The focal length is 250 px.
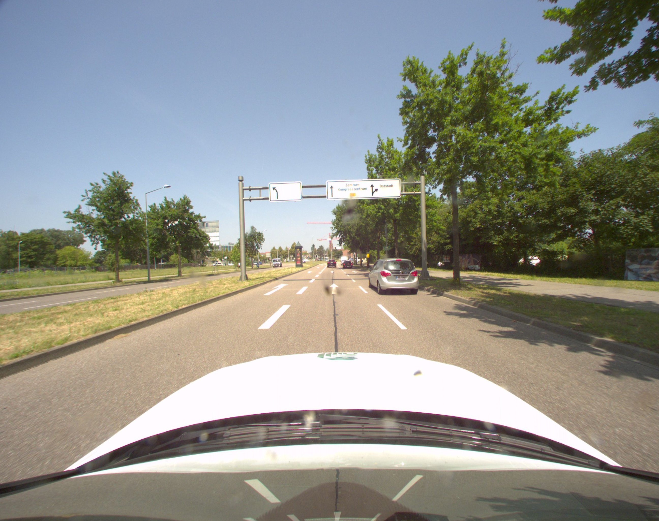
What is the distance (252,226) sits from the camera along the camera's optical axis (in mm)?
61881

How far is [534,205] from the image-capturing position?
1639 centimetres

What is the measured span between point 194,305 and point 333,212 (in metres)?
37.0

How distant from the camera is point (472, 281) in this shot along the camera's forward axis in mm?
13732

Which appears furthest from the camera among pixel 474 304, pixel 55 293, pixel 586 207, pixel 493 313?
pixel 55 293

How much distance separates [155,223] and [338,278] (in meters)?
23.2

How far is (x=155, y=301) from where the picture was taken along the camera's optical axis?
8.70m

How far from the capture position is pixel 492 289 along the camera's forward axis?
1036 cm

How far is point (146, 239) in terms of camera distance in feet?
94.1

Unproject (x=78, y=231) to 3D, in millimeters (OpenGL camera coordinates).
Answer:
(-21611, 2272, -20831)

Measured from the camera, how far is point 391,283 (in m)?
9.87

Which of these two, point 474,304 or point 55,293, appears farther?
point 55,293

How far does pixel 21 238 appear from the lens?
227 feet

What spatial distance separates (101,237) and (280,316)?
75.7ft

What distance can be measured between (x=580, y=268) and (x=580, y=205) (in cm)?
517

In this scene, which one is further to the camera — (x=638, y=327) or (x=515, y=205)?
(x=515, y=205)

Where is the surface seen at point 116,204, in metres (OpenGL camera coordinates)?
(-18.82, 4.66, -21.31)

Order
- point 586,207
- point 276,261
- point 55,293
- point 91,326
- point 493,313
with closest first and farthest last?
point 91,326 → point 493,313 → point 586,207 → point 55,293 → point 276,261

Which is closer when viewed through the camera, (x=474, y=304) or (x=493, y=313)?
(x=493, y=313)

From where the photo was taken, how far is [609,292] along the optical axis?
8071mm

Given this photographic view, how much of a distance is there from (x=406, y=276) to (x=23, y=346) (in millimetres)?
9995

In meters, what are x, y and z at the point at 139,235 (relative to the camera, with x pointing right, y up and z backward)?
(-18.94, 2.21, -23.95)

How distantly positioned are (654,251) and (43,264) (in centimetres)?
11605
